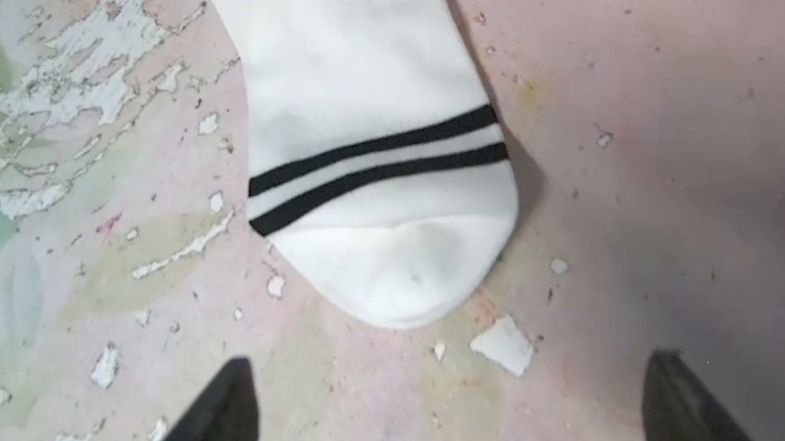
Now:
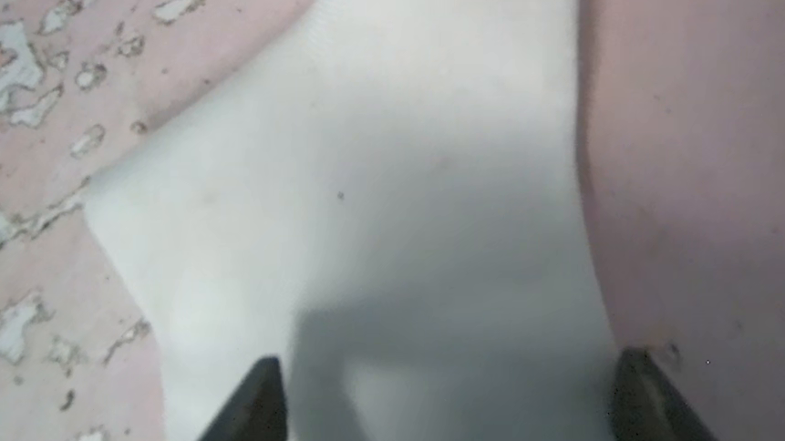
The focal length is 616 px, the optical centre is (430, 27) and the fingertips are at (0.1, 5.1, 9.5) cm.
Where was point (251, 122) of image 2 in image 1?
out of view
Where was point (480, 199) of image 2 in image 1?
out of view
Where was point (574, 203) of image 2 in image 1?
out of view
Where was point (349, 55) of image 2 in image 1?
out of view
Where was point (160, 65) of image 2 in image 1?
out of view
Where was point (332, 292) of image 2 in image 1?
[318, 15]
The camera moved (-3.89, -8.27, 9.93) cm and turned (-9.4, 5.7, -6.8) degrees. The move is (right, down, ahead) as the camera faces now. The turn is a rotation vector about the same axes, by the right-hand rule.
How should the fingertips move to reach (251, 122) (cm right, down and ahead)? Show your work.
Same point in image 1: out of view, so can't triangulate
Estimated depth ≈ 11.1 cm
Right of the camera = (x - centre x) × depth / focal length = (251 - 430) × 11.1 / 616 = -3.2 cm
Down from the camera = (y - centre y) × depth / focal length = (122 - 27) × 11.1 / 616 = 1.7 cm
Offset = (right, down, depth) - fingertips = (-3.2, 1.7, 11.1) - (0.1, 5.1, 9.5) = (-3.3, -3.4, 1.6) cm
Between the fingers? no
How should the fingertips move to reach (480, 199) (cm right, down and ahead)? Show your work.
Same point in image 1: out of view, so can't triangulate
Estimated depth ≈ 10.4 cm
Right of the camera ≈ 0.8 cm
Down from the camera ≈ 2.7 cm
Offset = (right, down, depth) - fingertips = (0.8, 2.7, 10.4) - (0.1, 5.1, 9.5) = (0.7, -2.4, 0.9) cm
Between the fingers? no
